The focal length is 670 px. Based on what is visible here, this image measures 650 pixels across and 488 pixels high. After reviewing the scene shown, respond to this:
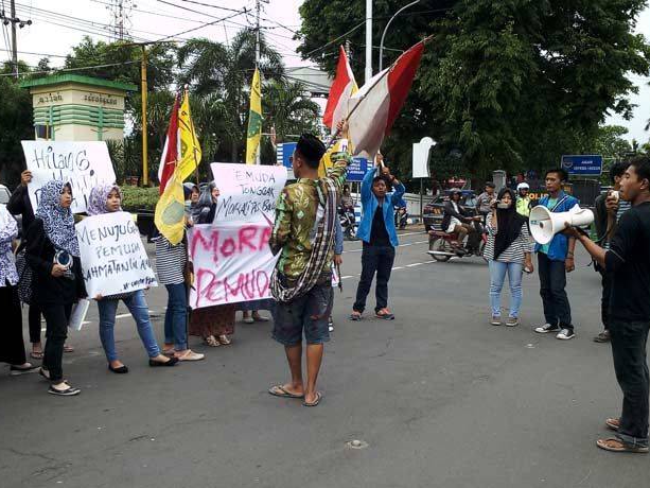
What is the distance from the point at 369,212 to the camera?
805cm

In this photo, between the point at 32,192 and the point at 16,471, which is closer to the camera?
the point at 16,471

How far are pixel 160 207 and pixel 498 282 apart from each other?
162 inches

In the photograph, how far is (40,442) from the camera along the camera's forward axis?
4.05 m

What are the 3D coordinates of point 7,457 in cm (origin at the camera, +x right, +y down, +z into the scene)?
(-183, 123, 382)

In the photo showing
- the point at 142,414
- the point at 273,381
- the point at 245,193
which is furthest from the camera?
the point at 245,193

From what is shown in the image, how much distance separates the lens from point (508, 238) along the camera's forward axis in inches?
306

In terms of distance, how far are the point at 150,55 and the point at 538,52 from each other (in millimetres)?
22115

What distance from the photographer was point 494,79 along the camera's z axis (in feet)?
78.4

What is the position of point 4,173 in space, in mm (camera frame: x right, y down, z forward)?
(-18030, -3970, 37258)

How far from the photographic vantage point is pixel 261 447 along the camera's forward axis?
403 cm

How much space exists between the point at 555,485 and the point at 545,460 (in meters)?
0.32

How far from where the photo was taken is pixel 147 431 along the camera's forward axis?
14.0 ft

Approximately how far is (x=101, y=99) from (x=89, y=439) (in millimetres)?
25945

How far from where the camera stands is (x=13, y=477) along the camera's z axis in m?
3.56

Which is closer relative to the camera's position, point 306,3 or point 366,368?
point 366,368

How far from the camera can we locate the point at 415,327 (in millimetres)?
7694

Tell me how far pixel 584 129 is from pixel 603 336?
2269 cm

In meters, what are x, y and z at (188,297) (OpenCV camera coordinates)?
(-1.31, 0.51, 6.40)

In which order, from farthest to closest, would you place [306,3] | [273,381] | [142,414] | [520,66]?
[306,3], [520,66], [273,381], [142,414]

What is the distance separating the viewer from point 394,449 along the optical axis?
13.2ft

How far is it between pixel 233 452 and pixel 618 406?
2846 millimetres

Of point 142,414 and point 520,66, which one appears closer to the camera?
point 142,414
